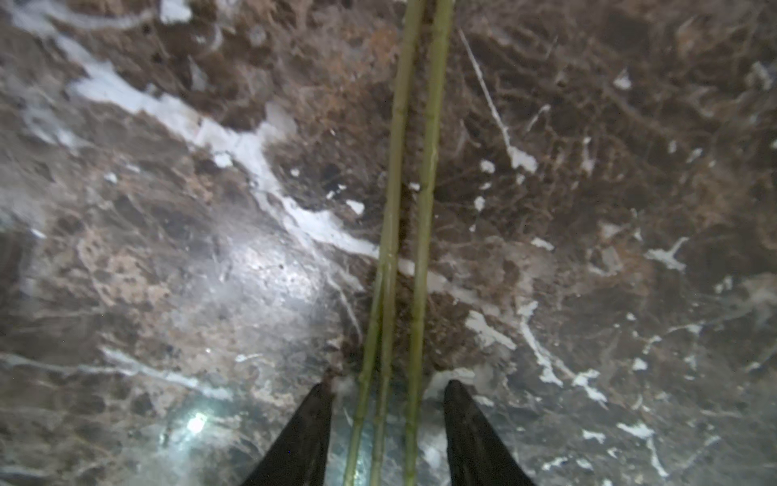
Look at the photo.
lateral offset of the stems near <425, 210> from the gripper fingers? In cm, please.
right: 1.1 cm

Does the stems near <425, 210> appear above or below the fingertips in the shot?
above

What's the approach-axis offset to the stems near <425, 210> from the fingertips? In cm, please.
1.8 cm

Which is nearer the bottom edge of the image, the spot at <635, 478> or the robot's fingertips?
the spot at <635, 478>

